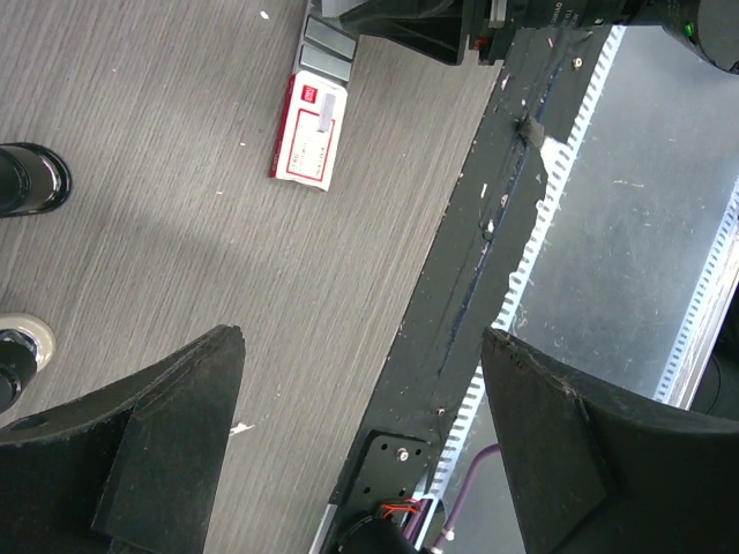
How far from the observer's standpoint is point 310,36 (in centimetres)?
29.4

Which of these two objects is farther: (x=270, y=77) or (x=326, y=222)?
(x=326, y=222)

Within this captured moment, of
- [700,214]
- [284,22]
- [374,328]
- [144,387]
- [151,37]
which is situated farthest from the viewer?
[700,214]

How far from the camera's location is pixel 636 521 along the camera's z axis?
6.7 centimetres

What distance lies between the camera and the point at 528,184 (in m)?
0.422

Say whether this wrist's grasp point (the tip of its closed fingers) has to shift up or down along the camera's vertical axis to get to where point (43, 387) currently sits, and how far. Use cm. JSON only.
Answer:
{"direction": "down", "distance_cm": 4.4}

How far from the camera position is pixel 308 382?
13.67 inches

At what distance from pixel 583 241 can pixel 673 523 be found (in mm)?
466

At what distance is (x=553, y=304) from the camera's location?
0.476 meters

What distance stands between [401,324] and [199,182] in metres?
0.194

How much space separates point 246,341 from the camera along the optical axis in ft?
1.037

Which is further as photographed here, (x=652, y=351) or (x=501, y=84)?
(x=652, y=351)

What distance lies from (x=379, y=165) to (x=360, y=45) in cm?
8.4

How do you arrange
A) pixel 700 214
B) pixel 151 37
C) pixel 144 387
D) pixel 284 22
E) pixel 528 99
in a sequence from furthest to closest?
pixel 700 214 > pixel 528 99 > pixel 284 22 > pixel 151 37 > pixel 144 387

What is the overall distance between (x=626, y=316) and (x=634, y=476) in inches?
21.94

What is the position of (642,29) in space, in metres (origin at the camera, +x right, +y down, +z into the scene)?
(0.283, -0.260, 0.466)

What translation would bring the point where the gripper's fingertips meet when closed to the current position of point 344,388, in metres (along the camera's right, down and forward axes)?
(-0.017, 0.069, 0.216)

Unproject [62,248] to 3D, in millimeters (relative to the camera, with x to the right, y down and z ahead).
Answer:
(-172, -17, 251)

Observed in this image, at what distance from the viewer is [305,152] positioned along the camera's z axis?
30.0cm

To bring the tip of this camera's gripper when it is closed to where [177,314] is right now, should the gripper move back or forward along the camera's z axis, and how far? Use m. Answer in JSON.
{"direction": "forward", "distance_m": 0.140}

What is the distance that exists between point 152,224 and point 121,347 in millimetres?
78

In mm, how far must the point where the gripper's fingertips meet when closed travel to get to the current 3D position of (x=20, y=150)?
172

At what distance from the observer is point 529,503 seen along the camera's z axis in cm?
10.7

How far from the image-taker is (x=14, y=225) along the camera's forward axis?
23.9cm

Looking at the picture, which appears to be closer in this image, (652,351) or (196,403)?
(196,403)

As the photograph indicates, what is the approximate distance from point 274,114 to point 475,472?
0.354 m

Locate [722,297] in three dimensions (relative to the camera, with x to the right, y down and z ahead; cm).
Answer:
(53.3, 2.7, 67.9)
